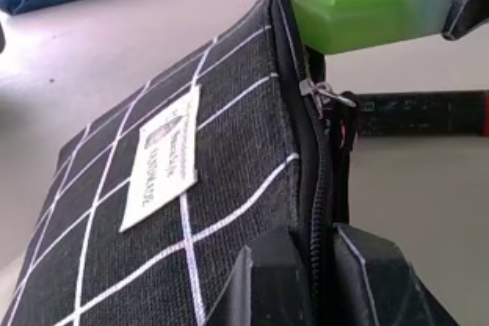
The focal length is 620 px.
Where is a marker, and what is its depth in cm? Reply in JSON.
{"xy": [456, 115], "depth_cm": 25.7}
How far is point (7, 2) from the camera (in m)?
0.606
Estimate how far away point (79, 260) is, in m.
0.166
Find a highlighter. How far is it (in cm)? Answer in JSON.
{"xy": [380, 10], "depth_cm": 19.0}
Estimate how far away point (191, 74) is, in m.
0.201
